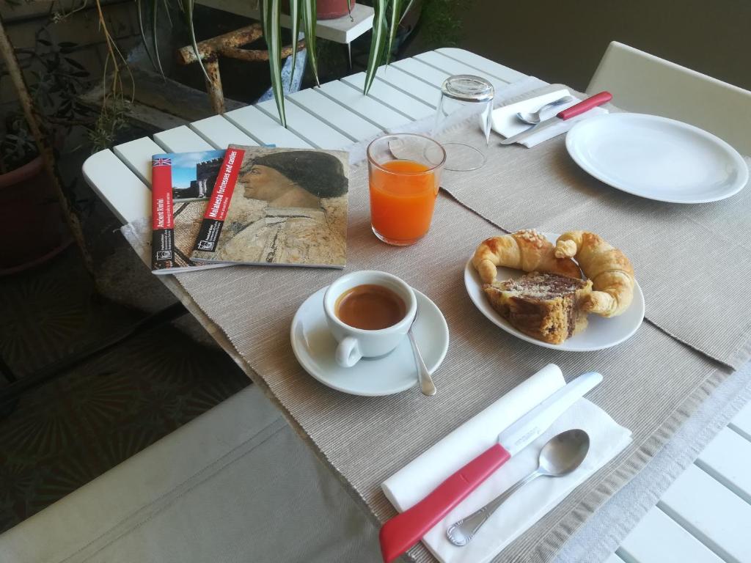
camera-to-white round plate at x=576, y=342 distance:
568 mm.
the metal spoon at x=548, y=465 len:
129 mm.
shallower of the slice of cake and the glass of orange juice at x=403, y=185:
The slice of cake.
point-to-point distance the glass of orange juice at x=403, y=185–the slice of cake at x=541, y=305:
180 mm.
